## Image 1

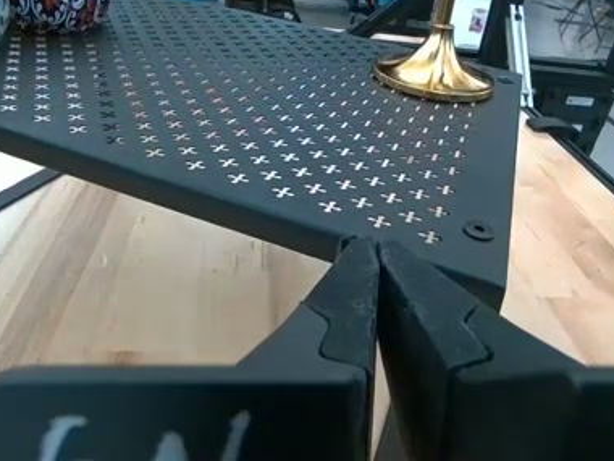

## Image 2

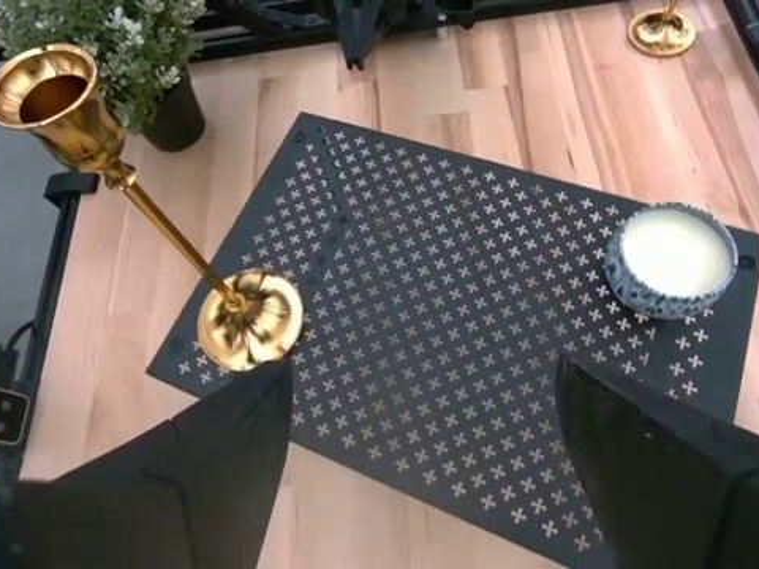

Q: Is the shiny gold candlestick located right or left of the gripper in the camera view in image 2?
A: left
